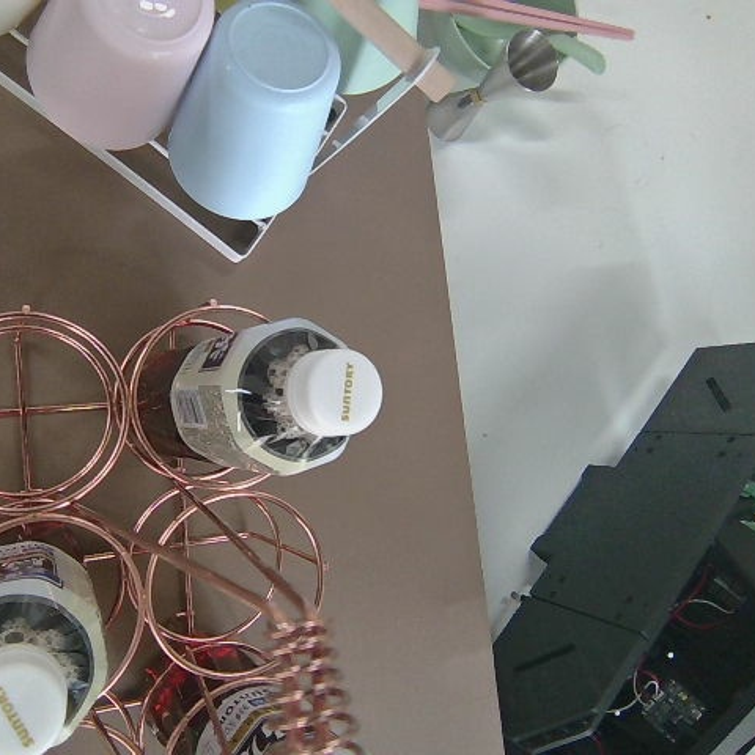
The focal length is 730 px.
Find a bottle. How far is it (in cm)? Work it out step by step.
Pixel: (271, 397)
Edges: (239, 330), (282, 473)
Span in the image = √((282 - 239)² + (473 - 330)²) = 149 px
True span ≈ 5.8 cm
Depth = focal length × true span / span in the image = 730 × 5.8 / 149 = 28.4 cm
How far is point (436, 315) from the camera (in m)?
0.509
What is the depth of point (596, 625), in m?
0.529
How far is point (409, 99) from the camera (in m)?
0.510
